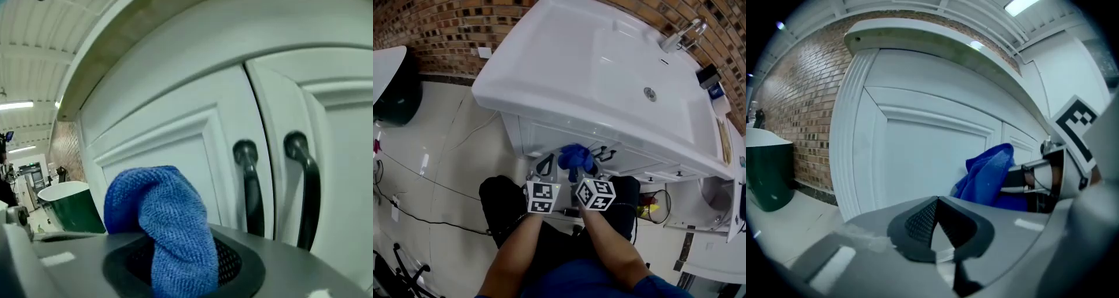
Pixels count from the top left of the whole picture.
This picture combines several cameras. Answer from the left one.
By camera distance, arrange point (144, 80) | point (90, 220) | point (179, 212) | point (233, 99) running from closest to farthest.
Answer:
point (179, 212)
point (233, 99)
point (144, 80)
point (90, 220)

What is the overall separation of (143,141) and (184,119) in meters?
0.06

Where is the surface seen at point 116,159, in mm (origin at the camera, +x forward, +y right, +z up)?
(168, -109, -15)

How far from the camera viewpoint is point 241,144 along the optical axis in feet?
0.32

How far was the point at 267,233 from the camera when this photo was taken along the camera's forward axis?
8.0 centimetres

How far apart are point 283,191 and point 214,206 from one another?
0.204 ft

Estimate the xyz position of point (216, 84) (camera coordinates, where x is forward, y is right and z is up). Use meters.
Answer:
(0.094, 0.024, 0.055)

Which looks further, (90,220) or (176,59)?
(90,220)

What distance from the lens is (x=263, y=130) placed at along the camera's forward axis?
8.0cm

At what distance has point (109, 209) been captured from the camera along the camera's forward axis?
0.07 meters

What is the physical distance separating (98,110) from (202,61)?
180 millimetres

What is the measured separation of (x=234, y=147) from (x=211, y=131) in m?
0.02

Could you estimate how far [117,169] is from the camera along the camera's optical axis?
0.17 metres

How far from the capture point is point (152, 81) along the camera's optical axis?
0.12 metres

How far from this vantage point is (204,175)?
0.355ft

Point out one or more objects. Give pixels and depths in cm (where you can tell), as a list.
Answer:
- cloth (168, 233)
- door panel (168, 150): 12.5 cm

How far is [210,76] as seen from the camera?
0.10 m
